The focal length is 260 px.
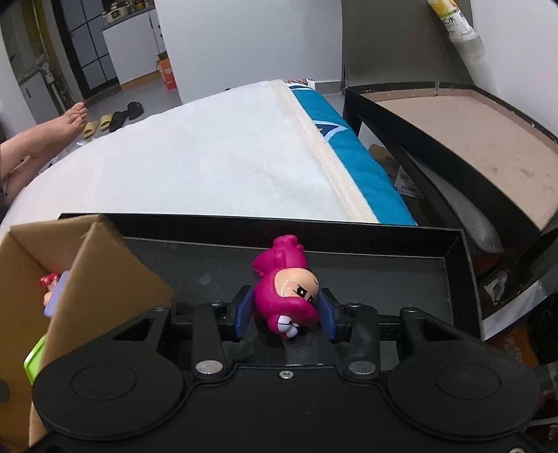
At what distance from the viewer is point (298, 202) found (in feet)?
0.741

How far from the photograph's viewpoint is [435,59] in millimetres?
426

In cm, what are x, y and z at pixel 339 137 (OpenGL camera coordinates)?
(6.1, 10.8, -28.5)

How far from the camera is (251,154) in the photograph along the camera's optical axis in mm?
277

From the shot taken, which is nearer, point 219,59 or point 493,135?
point 493,135

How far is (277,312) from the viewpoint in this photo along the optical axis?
0.394ft

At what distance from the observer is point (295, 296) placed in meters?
0.122

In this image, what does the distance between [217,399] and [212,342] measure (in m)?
0.024

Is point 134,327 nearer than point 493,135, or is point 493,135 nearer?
point 134,327

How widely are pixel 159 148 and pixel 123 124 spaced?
4.999ft

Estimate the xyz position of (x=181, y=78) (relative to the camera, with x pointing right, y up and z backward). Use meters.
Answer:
(-0.544, 0.794, -1.105)

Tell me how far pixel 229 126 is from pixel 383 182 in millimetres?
211

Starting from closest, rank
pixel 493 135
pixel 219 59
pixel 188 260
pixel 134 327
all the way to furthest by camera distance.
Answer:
pixel 134 327 → pixel 188 260 → pixel 493 135 → pixel 219 59

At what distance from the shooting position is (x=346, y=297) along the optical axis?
0.170m

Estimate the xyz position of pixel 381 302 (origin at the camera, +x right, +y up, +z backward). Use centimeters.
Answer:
(6.4, -4.9, -16.5)

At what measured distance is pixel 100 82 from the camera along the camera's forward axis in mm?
2063

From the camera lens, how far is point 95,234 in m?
0.096

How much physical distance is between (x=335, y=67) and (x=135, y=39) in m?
1.828

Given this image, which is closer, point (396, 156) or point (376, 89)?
point (396, 156)

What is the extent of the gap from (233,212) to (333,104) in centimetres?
128.9

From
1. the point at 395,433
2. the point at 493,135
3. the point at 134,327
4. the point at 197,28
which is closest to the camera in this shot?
the point at 395,433

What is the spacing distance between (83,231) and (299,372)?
4.94 inches

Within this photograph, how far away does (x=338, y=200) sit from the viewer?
0.222m
